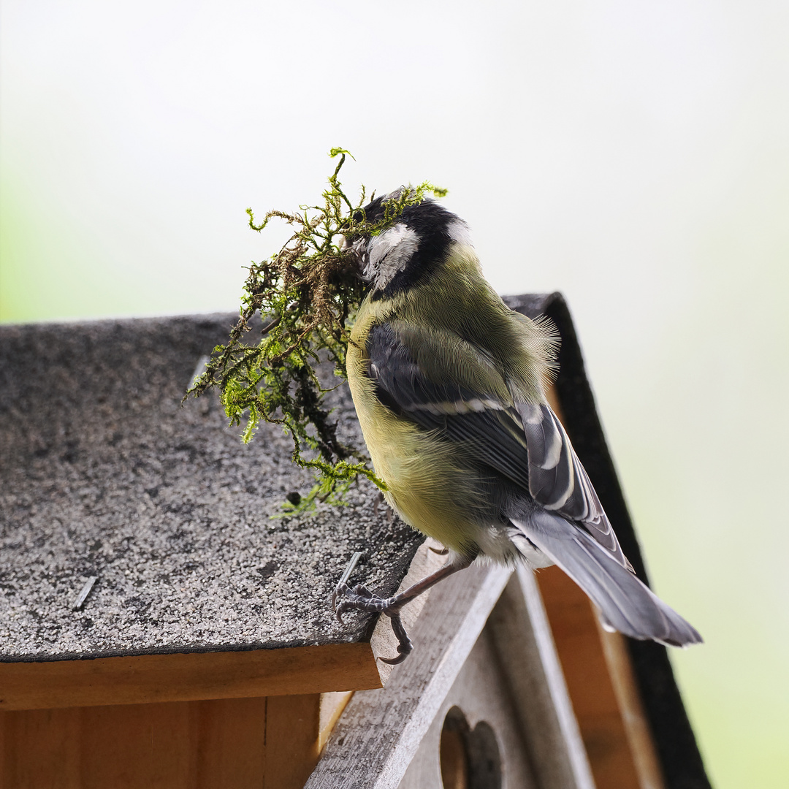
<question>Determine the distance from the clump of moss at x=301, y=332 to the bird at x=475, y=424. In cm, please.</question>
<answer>5.1 centimetres</answer>
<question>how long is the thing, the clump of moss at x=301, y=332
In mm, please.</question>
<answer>91 millimetres</answer>
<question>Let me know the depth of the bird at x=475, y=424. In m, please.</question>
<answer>0.285 metres</answer>
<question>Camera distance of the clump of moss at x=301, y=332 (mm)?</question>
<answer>304 millimetres</answer>
